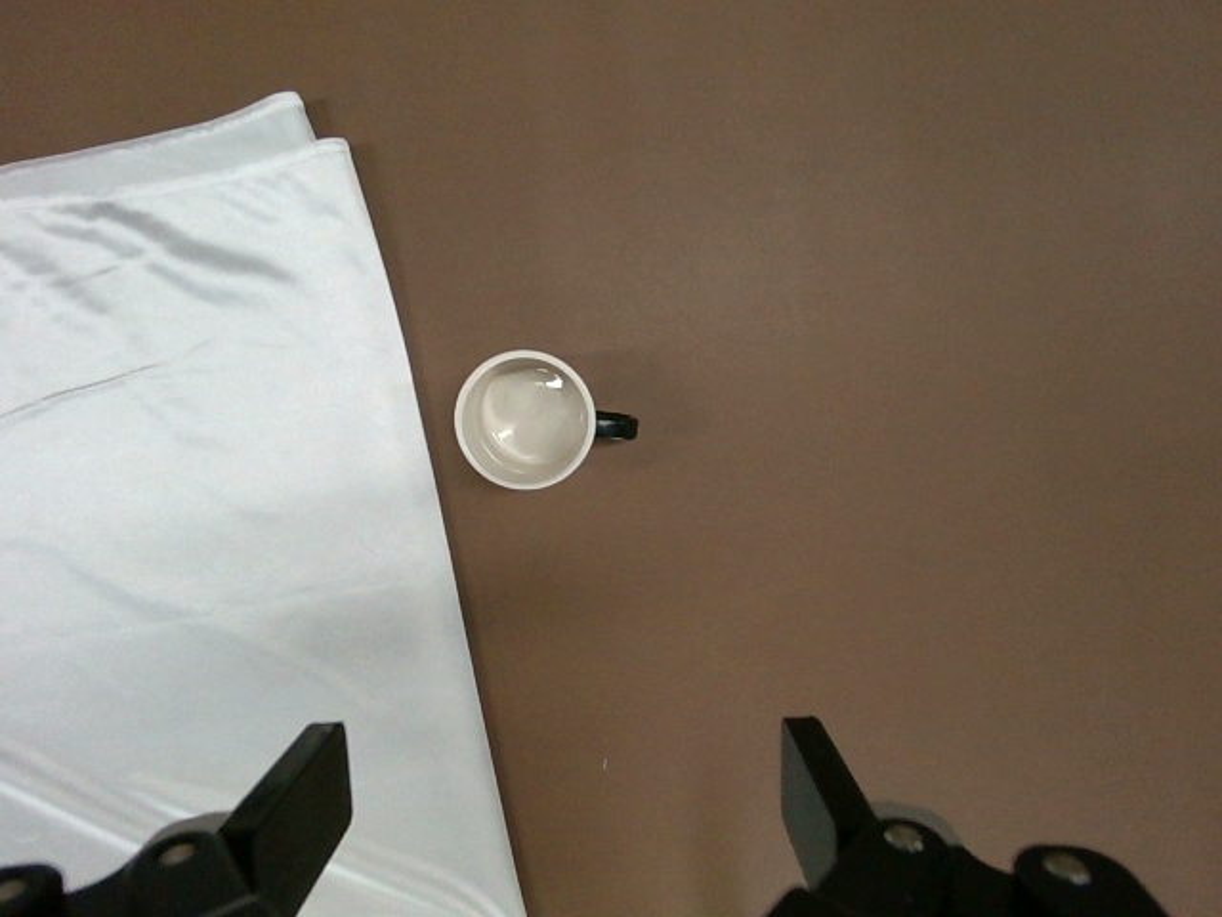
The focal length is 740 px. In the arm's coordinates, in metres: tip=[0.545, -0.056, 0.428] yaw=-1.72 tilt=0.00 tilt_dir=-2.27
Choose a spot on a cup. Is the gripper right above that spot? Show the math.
Cup: at (527, 425)
Going straight down, the gripper lands at: (595, 473)
Error right in the picture ≈ -0.052 m
Error up in the picture ≈ 0.039 m
Picture right, in the arm's axes = (cos(yaw), sin(yaw)) = (cos(-1.72), sin(-1.72)) = (-0.149, -0.989)
Picture up, in the arm's axes = (-sin(yaw), cos(yaw)) = (0.989, -0.149)
Move = error right * picture right + error up * picture up = -0.052 * (-0.149, -0.989) + 0.039 * (0.989, -0.149) = (0.046, 0.046) m
New position = tip + move = (0.545, -0.056) + (0.046, 0.046) = (0.591, -0.010) m
Distance to move = sqrt(0.046^2 + 0.046^2) = 0.065 m
Lined up (within 0.02 m)? 0.065 >= 0.02, so no
